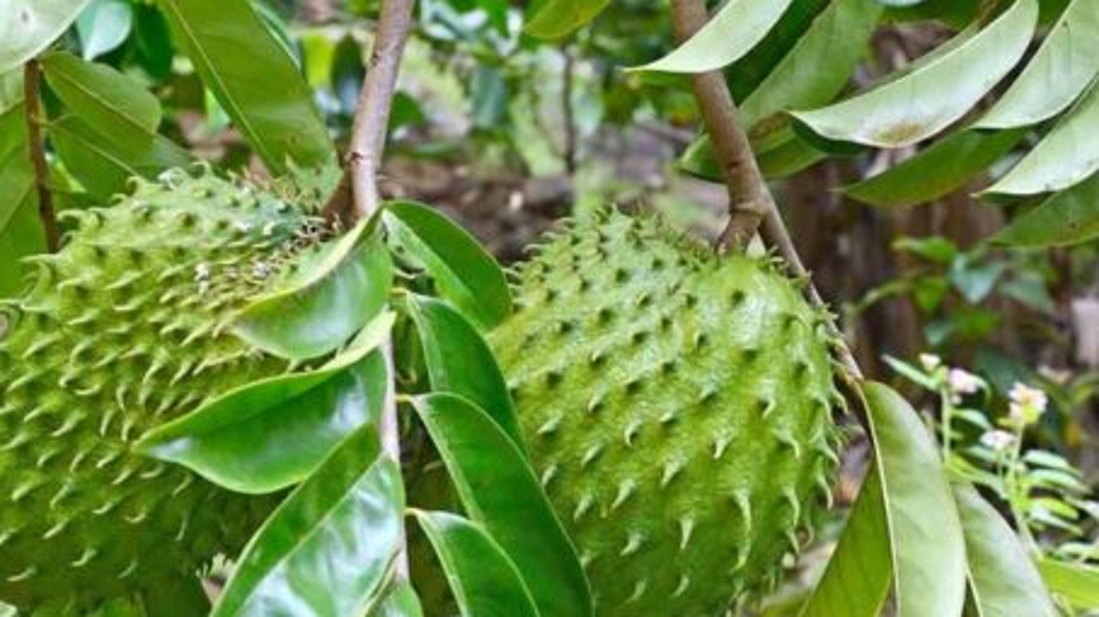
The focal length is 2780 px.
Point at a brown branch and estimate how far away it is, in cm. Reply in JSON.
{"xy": [39, 153], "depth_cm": 127.8}
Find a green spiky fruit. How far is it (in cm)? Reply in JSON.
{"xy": [669, 419], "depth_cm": 114.7}
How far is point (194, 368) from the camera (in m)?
1.139
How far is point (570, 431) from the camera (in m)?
1.130
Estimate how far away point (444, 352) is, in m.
0.987
